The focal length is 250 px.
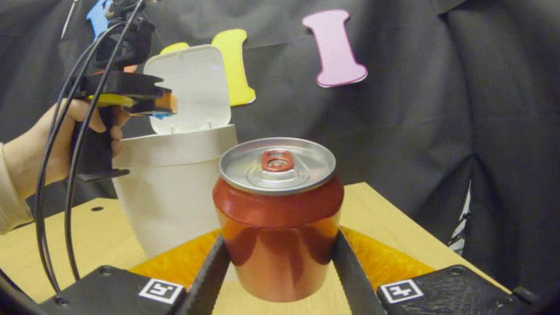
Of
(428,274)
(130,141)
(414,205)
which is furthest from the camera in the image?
(414,205)

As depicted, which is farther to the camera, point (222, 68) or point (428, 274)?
point (222, 68)

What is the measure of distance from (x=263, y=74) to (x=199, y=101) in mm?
340

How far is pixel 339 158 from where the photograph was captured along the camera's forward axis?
769 mm

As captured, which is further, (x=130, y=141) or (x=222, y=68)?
(x=222, y=68)

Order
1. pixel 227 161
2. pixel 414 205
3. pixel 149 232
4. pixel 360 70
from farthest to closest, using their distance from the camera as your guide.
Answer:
pixel 414 205 → pixel 360 70 → pixel 149 232 → pixel 227 161

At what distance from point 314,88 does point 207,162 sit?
0.516 m

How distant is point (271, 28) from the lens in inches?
28.05

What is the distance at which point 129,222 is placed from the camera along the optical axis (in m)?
0.349

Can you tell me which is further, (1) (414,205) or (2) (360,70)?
(1) (414,205)

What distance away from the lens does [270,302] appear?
0.311 m

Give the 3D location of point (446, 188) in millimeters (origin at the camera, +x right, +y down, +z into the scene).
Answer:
(576, 147, 689)

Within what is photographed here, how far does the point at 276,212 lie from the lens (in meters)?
0.095

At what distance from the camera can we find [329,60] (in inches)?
26.71

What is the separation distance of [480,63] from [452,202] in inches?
21.65

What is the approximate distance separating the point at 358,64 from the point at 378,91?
0.117 meters

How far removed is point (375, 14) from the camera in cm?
61.8

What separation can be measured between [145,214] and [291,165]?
32.6 cm

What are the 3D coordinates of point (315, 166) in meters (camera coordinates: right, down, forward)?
(0.017, 0.005, 0.111)

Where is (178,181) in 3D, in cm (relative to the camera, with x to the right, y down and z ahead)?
(-13.9, 4.2, 30.9)

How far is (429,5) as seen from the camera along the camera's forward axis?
0.552 metres

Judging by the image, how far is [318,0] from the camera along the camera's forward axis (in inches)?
25.82

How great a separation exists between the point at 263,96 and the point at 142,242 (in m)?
0.601
